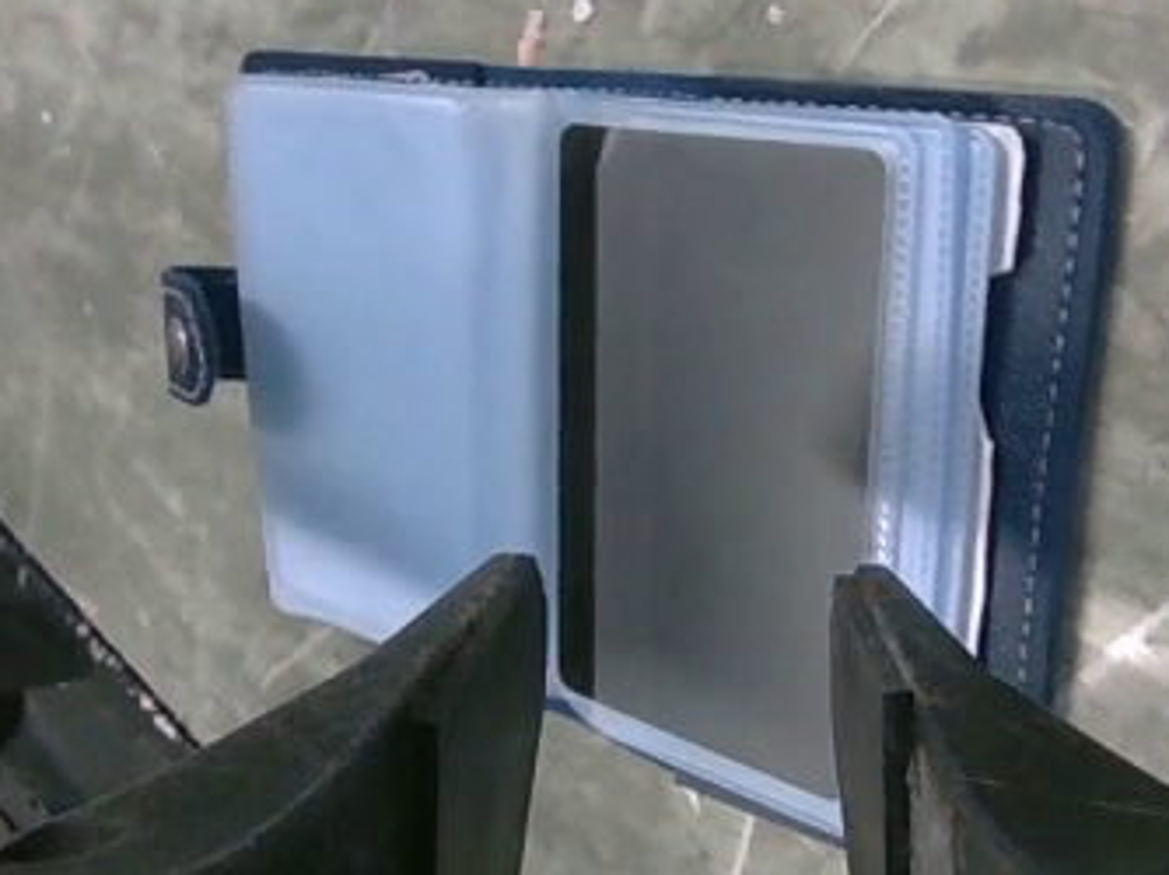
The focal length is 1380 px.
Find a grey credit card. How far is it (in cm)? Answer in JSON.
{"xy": [719, 257], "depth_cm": 17.9}
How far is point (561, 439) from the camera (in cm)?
20.3
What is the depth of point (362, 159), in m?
0.21
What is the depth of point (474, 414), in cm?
21.2
